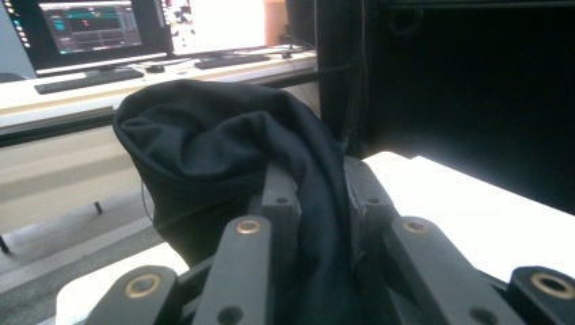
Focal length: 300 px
<question>What distance is the point at column 56, row 251 from the camera at?</question>
<answer>4.5 ft.</answer>
<question>Camera distance of the point at column 429, row 118?</question>
<answer>4.4 ft.</answer>
<question>distance from camera to the point at column 441, row 153?</question>
<answer>4.4 ft.</answer>
<question>Estimate the true distance between the point at column 255, row 45 and the point at column 441, row 153.</question>
<answer>4.3 ft.</answer>
<question>What distance is the point at column 408, row 140 from the camera at?</question>
<answer>4.8 ft.</answer>
<question>hey which is further back, the point at column 164, row 256 or the point at column 255, row 45</question>
<answer>The point at column 255, row 45.</answer>
